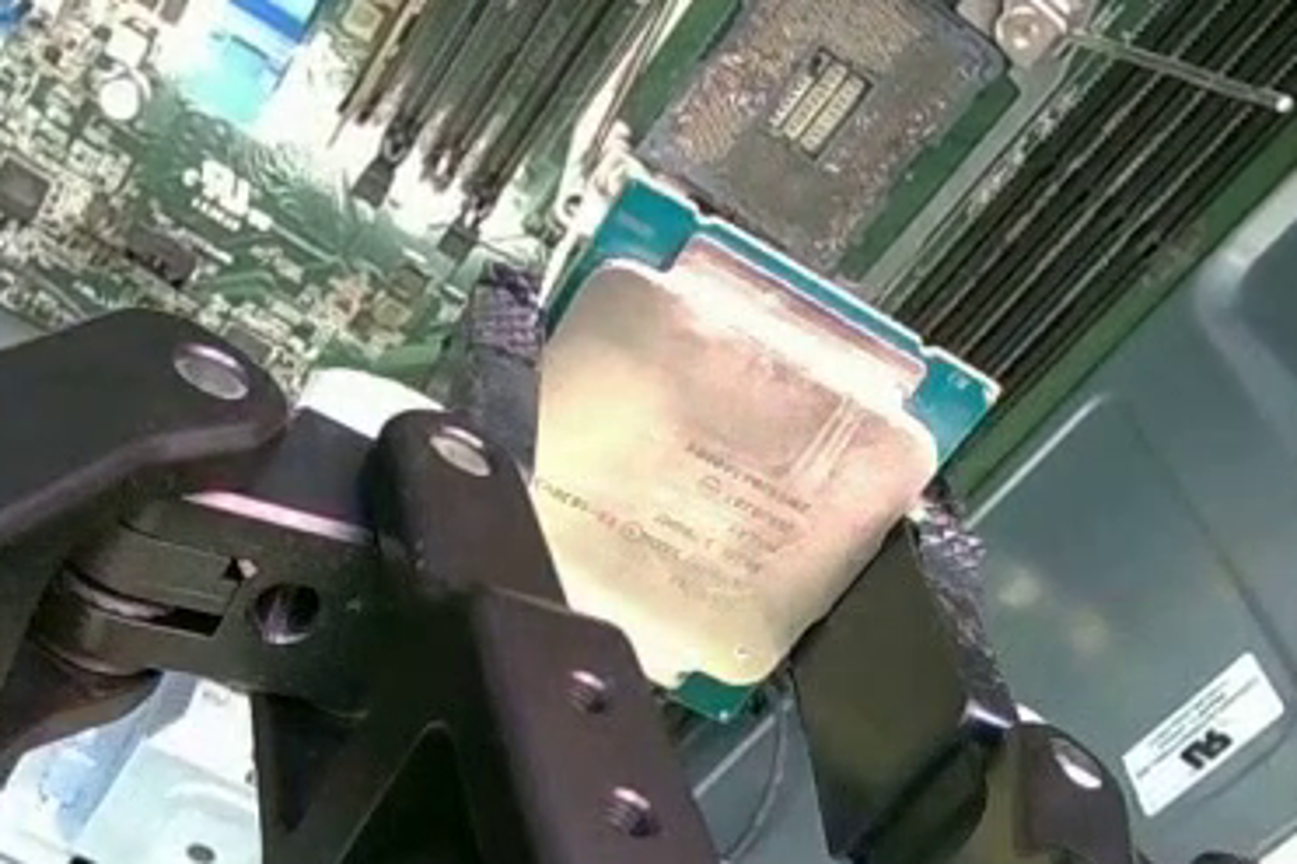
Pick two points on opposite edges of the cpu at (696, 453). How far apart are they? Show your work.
Physical span ≈ 4.3 cm
Edge pixels: (540, 355), (869, 561)
Span in the image = sqrt((869 - 540)^2 + (561 - 355)^2) = 388 px
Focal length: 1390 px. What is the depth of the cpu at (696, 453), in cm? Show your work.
Distance from the camera = focal length * physical span / span in the image = 1390 * 4.3 / 388 = 15.4 cm
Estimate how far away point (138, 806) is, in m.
0.295
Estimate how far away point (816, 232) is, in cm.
29.9
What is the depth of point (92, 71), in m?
0.287
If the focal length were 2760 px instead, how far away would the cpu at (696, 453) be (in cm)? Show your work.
Distance from the camera = focal length * physical span / span in the image = 2760 * 4.3 / 388 = 30.6 cm
